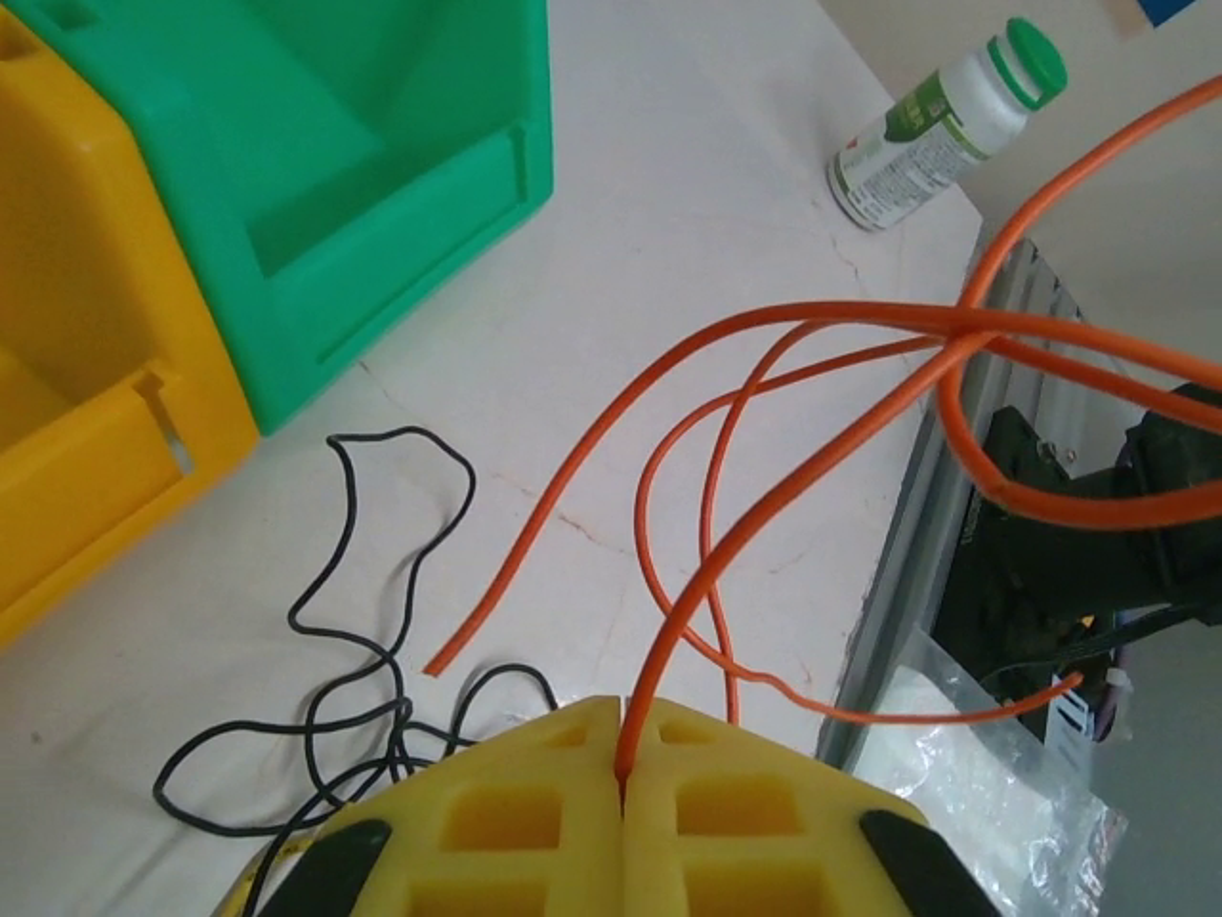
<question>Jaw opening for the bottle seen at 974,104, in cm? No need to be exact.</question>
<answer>5cm, roughly.</answer>
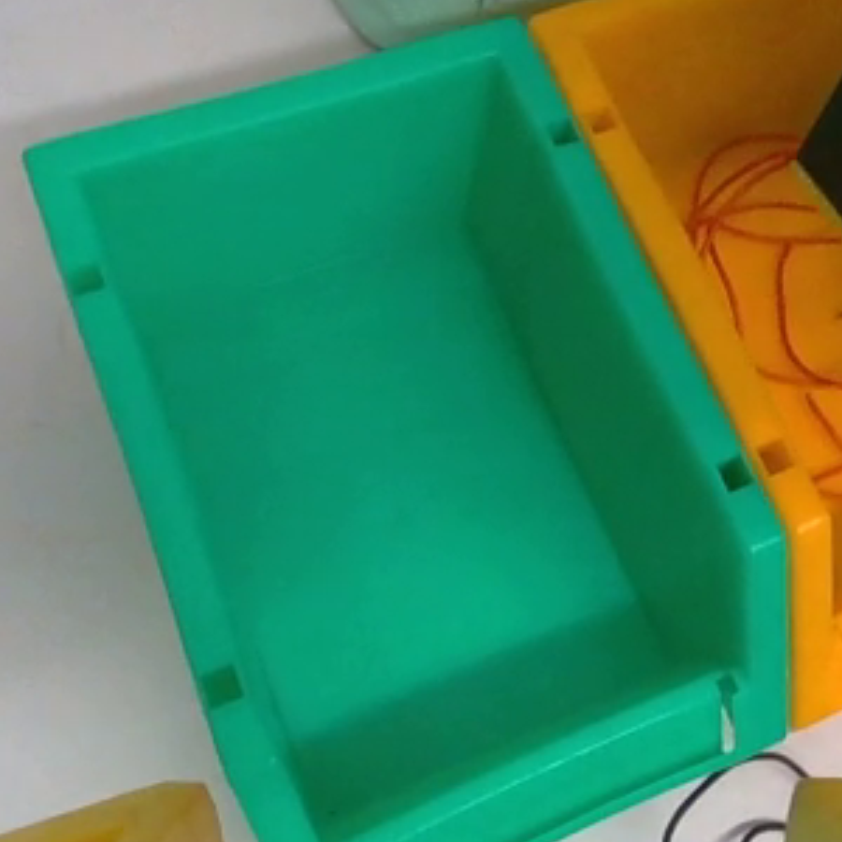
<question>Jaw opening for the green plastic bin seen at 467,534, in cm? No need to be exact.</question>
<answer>12cm, roughly.</answer>
